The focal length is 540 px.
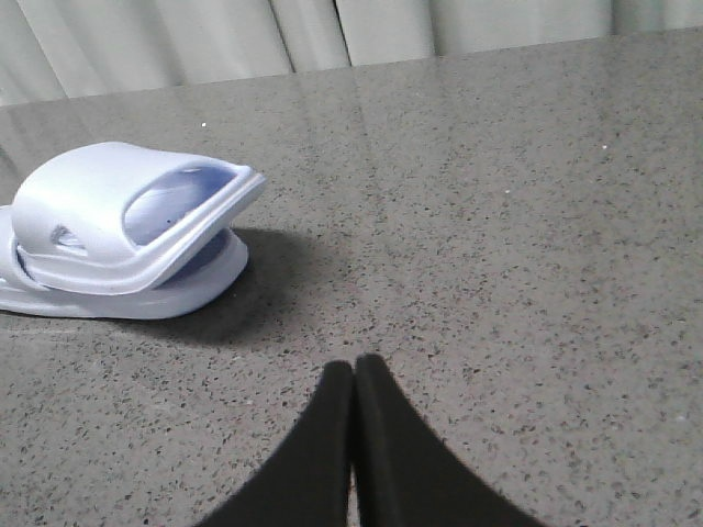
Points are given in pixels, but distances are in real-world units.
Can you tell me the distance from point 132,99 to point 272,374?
56.5 centimetres

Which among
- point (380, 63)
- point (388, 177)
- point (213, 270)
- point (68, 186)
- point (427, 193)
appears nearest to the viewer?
point (68, 186)

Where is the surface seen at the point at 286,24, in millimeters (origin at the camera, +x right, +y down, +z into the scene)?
(-78, -255, 607)

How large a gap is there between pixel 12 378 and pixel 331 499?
1.052 feet

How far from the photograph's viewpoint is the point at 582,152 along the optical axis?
363 millimetres

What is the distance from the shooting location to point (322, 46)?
0.608m

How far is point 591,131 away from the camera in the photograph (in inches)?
14.96

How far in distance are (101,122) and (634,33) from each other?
588 mm

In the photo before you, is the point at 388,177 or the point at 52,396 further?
the point at 388,177

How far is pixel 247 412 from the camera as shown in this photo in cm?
25.5

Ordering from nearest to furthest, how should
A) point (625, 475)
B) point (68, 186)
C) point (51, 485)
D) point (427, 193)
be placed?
point (625, 475)
point (51, 485)
point (68, 186)
point (427, 193)

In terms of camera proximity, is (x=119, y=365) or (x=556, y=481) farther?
(x=119, y=365)

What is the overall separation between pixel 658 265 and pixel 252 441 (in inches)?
8.36

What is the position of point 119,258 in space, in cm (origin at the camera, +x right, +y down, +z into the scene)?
(-11.4, 0.3, 26.2)

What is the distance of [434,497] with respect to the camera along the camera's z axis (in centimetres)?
6.6

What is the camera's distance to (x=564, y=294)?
267 mm

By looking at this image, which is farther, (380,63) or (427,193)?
(380,63)

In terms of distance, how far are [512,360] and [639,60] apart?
1.097 feet

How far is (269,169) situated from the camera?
45.2 cm

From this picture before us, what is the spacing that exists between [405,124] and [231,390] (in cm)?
28.1

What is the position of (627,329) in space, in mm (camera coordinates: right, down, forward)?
(121, 35, 242)

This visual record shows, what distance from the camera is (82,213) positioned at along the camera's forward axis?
270mm

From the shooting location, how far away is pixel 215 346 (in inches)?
11.66
